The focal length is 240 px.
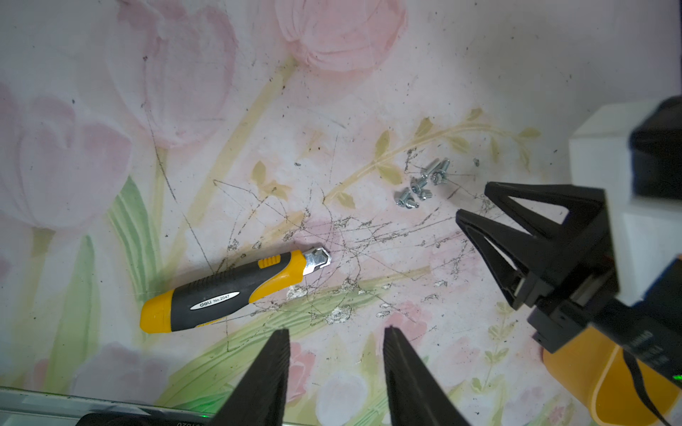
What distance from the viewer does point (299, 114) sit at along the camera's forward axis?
20.5 cm

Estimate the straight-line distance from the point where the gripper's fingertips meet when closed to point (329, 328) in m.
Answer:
0.169

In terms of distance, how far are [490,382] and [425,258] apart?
0.206 metres

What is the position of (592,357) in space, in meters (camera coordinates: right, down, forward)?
(0.287, 0.157, 0.269)

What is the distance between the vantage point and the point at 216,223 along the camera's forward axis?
20.6cm

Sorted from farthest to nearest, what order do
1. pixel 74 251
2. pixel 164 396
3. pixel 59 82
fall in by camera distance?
pixel 164 396
pixel 74 251
pixel 59 82

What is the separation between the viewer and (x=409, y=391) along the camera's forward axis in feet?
0.220

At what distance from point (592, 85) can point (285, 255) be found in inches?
14.79

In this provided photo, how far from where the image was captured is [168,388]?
0.732 ft

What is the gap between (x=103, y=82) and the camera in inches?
6.76

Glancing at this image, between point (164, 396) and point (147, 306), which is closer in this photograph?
point (147, 306)

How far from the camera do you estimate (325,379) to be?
0.853 ft

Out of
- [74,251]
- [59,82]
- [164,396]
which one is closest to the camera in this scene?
[59,82]

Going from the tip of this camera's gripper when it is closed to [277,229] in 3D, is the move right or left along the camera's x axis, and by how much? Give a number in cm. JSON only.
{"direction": "left", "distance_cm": 5.4}

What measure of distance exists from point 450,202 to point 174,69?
27.0 cm

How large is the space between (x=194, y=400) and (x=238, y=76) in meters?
0.282

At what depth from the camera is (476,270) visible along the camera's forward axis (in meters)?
0.279

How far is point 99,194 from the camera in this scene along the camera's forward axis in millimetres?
184

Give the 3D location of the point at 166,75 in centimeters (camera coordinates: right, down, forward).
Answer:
(-12.7, -9.3, 17.9)

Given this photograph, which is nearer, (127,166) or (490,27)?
(127,166)

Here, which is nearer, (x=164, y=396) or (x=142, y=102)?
(x=142, y=102)

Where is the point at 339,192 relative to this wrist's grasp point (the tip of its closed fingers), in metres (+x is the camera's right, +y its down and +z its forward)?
(0.002, -0.065, 0.130)

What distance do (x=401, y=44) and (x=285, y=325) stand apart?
27.0 centimetres

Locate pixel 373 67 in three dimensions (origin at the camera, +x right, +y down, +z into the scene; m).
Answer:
(0.032, -0.117, 0.212)

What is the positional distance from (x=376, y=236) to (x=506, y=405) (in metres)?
0.318

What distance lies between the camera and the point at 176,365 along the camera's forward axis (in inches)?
8.70

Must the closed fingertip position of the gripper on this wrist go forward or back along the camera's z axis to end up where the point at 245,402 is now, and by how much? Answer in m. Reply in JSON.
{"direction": "back", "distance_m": 0.034}
